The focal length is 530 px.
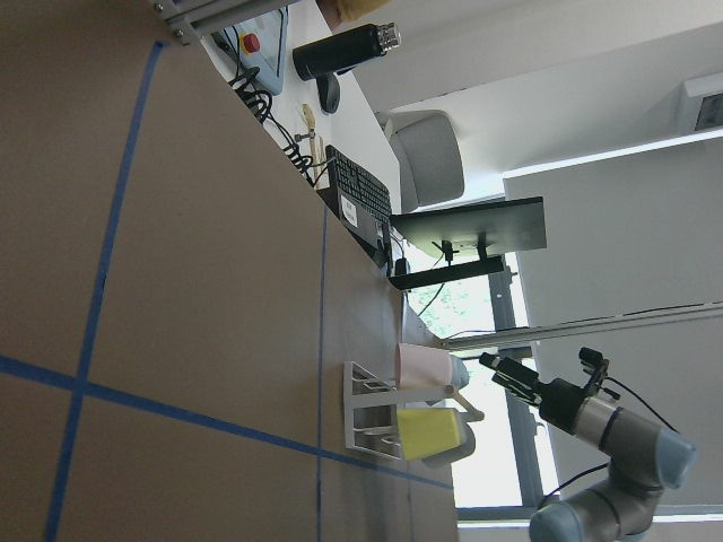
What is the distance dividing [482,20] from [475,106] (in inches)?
15.10

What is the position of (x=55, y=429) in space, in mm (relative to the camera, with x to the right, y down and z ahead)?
(-209, 106, 358)

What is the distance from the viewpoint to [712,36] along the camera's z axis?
2105 millimetres

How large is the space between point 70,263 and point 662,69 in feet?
8.398

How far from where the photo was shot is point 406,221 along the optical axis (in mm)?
1134

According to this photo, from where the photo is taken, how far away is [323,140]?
1.218 m

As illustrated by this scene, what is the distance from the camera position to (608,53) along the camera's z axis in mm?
2172

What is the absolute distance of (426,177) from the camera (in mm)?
2617

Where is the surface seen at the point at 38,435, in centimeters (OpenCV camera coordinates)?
(-21.3, 10.7, 34.6)

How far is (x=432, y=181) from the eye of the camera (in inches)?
103.24

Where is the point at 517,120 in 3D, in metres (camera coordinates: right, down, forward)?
(0.753, -0.744, 2.539)

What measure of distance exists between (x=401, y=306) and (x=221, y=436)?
2.418 feet

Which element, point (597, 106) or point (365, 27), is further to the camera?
point (597, 106)

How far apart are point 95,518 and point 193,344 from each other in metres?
0.175

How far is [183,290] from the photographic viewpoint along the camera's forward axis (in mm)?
509

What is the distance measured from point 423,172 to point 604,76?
0.895 m

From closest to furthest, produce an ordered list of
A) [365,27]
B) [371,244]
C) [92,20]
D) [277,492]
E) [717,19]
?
[92,20], [277,492], [365,27], [371,244], [717,19]

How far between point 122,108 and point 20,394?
10.28 inches

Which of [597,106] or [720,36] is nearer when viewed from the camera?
[720,36]

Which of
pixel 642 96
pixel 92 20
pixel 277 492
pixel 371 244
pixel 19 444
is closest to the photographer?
pixel 19 444

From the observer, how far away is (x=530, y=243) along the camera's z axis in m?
1.359

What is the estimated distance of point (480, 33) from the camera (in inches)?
93.78

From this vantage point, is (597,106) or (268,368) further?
(597,106)
